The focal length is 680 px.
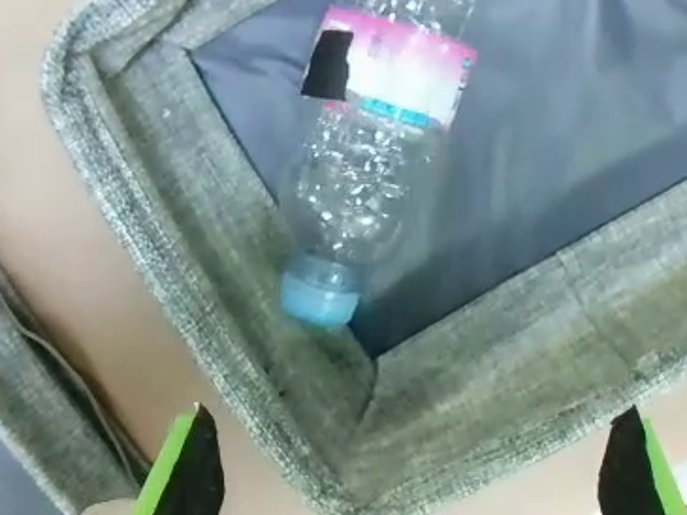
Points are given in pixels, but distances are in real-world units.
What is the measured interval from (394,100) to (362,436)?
0.154 metres

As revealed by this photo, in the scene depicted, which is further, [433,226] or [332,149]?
[433,226]

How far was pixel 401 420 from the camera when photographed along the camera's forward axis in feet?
0.991

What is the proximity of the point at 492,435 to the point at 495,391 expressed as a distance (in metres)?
0.032

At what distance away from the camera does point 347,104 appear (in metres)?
0.234

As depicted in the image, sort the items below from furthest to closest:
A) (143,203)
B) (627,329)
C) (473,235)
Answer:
(473,235), (627,329), (143,203)

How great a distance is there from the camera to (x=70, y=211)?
0.957 feet

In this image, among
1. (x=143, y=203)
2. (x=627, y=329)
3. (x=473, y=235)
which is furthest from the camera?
(x=473, y=235)

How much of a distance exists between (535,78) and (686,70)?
0.075 m

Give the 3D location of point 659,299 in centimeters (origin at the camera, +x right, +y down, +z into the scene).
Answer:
(14.0, 1.9, 28.2)

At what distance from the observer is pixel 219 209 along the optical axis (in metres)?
0.284

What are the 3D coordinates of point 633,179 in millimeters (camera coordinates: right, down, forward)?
(133, -36, 294)

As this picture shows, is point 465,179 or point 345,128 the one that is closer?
point 345,128

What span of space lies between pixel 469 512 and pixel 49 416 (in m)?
0.221

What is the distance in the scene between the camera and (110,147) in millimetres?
224

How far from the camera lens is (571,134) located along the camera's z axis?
0.941ft

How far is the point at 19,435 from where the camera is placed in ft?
0.799

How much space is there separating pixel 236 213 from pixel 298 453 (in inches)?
4.05

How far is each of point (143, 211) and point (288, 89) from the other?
85 mm

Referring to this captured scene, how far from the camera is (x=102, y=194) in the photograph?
0.219m

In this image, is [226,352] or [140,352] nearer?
[226,352]

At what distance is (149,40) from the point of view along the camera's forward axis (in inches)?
9.56

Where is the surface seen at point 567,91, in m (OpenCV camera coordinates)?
(0.097, -0.073, 0.281)
